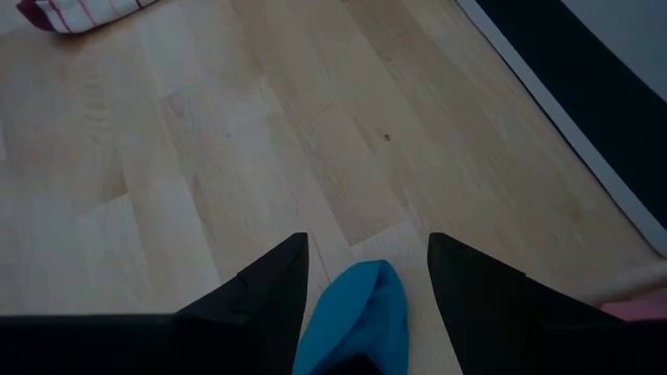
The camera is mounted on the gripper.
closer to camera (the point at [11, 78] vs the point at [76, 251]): the point at [76, 251]
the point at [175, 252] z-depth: 9.1 inches
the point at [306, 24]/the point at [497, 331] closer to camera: the point at [497, 331]
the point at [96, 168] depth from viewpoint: 10.2 inches
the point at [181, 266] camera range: 8.9 inches
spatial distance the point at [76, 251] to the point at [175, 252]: 2.9 inches
